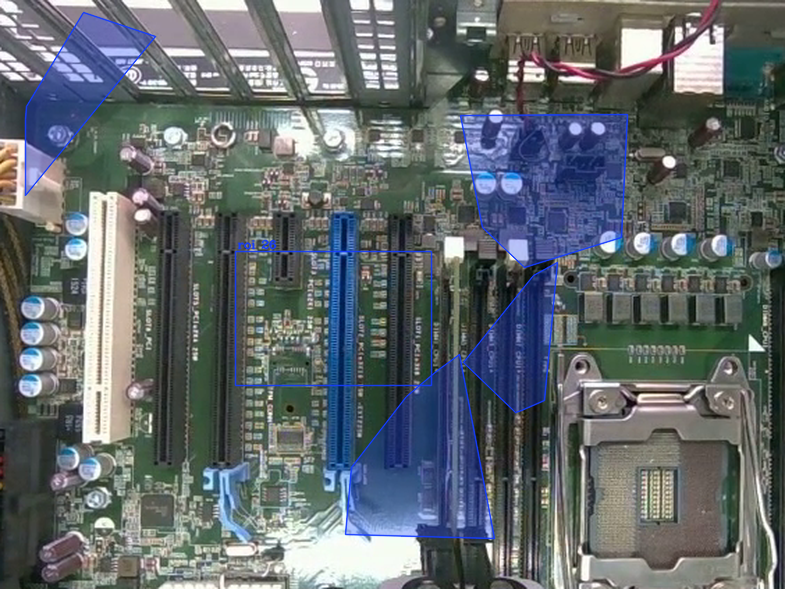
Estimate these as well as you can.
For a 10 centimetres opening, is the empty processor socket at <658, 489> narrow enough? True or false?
True
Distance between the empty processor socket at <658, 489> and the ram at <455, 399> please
Approx. 8.3 centimetres
